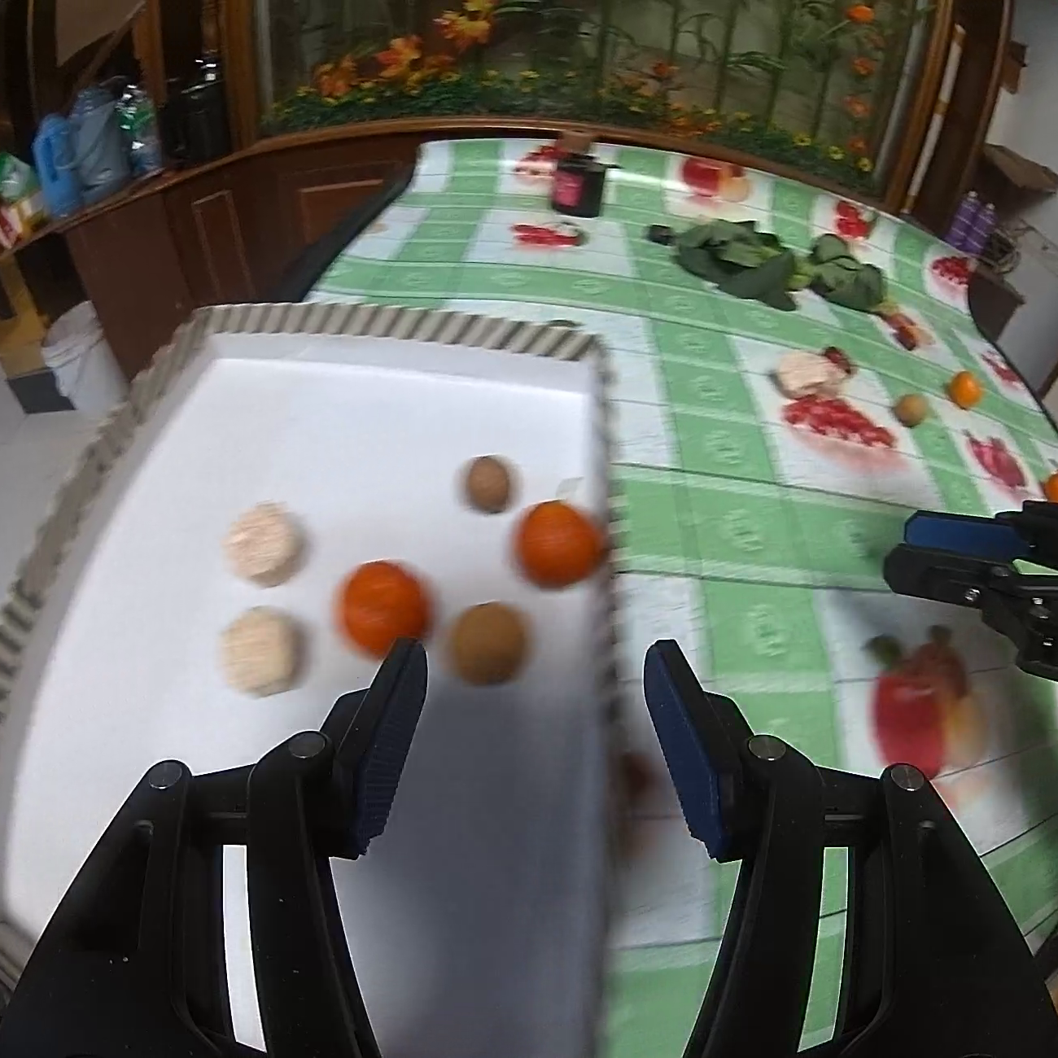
How wide does the small brown ball fruit seen at (x=487, y=637) measure?
A. 2 in
B. 1 in
B

depth from camera for the small brown ball fruit seen at (x=487, y=637)
A. 2 in
B. 6 in
C. 11 in
D. 3 in
B

How long would a straight line from the small brown ball fruit seen at (x=487, y=637) to the white tray seen at (x=474, y=909) be? Roughly is fine.
3 in.

